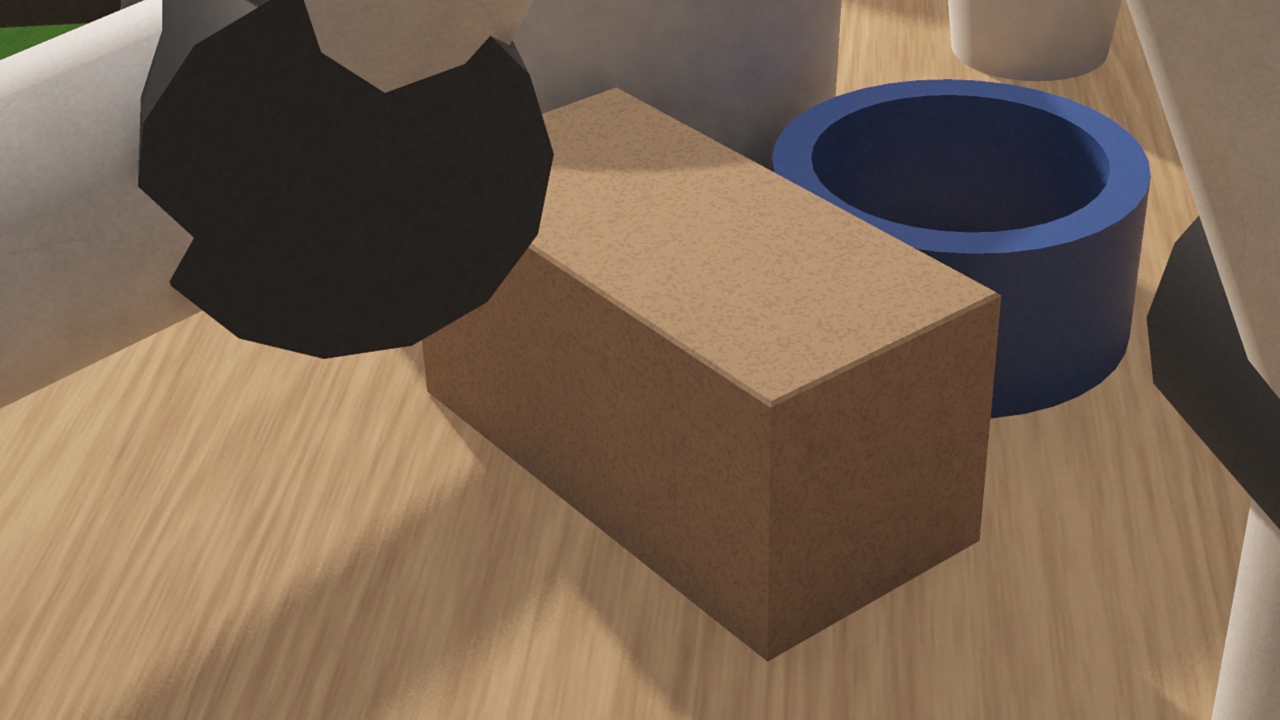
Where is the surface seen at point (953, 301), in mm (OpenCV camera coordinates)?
(66, -12, 412)

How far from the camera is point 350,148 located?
0.251 metres

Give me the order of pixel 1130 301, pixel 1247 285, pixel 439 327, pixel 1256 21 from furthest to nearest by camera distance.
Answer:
pixel 1130 301 > pixel 439 327 > pixel 1247 285 > pixel 1256 21

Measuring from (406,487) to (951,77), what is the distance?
0.274 metres

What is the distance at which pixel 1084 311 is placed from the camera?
1.591 feet

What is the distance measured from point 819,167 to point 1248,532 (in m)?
0.264

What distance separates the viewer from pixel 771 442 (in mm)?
388

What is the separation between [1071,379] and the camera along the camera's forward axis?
1.624ft

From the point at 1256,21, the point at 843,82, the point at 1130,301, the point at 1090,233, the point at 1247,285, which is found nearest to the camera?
the point at 1256,21

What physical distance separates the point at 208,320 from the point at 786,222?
182 millimetres

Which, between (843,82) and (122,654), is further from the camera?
(843,82)

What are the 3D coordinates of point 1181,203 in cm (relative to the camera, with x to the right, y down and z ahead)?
(16.0, -4.6, 58.2)

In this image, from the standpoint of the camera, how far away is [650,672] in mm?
418

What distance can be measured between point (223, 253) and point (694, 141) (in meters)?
0.236

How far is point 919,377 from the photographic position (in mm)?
409

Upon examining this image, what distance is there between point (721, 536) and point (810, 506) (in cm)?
2.2

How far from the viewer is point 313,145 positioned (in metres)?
0.249

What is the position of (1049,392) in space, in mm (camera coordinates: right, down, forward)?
(103, 8, 493)

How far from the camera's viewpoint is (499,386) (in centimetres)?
47.4

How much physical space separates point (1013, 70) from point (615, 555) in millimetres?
278

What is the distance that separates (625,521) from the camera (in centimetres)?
44.7

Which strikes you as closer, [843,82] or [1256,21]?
[1256,21]
